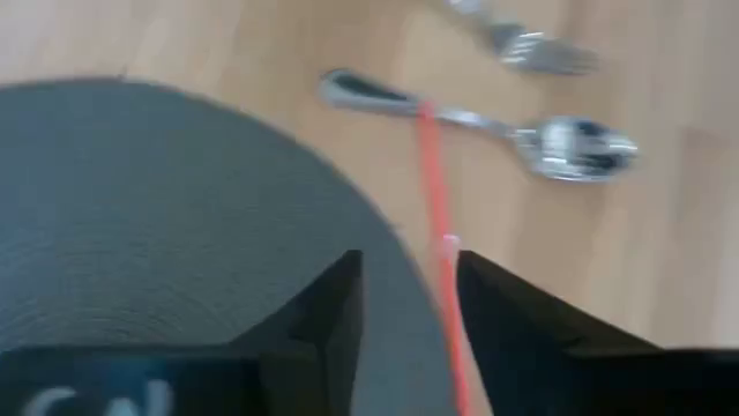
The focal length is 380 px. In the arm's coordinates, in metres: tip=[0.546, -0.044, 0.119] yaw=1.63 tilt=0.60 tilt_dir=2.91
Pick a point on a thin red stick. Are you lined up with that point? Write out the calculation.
Thin red stick: at (439, 220)
Going straight down, the gripper lands at: (354, 277)
Offset right in the image ≈ 0.049 m
Offset up in the image ≈ 0.032 m
Image right, in the arm's axes = (cos(yaw), sin(yaw)) = (cos(1.63), sin(1.63)) = (-0.059, 0.998)
Image up, in the arm's axes = (-sin(yaw), cos(yaw)) = (-0.998, -0.059)
Move = offset right * image right + offset up * image up = 0.049 * (-0.059, 0.998) + 0.032 * (-0.998, -0.059) = (-0.035, 0.047) m
New position = tip + move = (0.546, -0.044) + (-0.035, 0.047) = (0.511, 0.003) m
Length of the move = sqrt((-0.035)^2 + 0.047^2) = 0.059 m
Lined up (within 0.02 m)? 0.059 >= 0.02, so no
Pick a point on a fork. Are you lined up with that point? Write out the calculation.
Fork: at (525, 46)
Going straight down, the gripper lands at: (354, 277)
Offset right in the image ≈ 0.114 m
Offset up in the image ≈ 0.153 m
Image right, in the arm's axes = (cos(yaw), sin(yaw)) = (cos(1.63), sin(1.63)) = (-0.059, 0.998)
Image up, in the arm's axes = (-sin(yaw), cos(yaw)) = (-0.998, -0.059)
Move = offset right * image right + offset up * image up = 0.114 * (-0.059, 0.998) + 0.153 * (-0.998, -0.059) = (-0.159, 0.105) m
New position = tip + move = (0.546, -0.044) + (-0.159, 0.105) = (0.387, 0.061) m
Length of the move = sqrt((-0.159)^2 + 0.105^2) = 0.191 m
Lined up (within 0.02 m)? 0.191 >= 0.02, so no
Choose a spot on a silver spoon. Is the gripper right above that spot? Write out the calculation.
Silver spoon: at (569, 149)
Going straight down, the gripper lands at: (354, 277)
Offset right in the image ≈ 0.138 m
Offset up in the image ≈ 0.081 m
Image right, in the arm's axes = (cos(yaw), sin(yaw)) = (cos(1.63), sin(1.63)) = (-0.059, 0.998)
Image up, in the arm's axes = (-sin(yaw), cos(yaw)) = (-0.998, -0.059)
Move = offset right * image right + offset up * image up = 0.138 * (-0.059, 0.998) + 0.081 * (-0.998, -0.059) = (-0.089, 0.133) m
New position = tip + move = (0.546, -0.044) + (-0.089, 0.133) = (0.457, 0.089) m
Length of the move = sqrt((-0.089)^2 + 0.133^2) = 0.160 m
Lined up (within 0.02 m)? 0.160 >= 0.02, so no
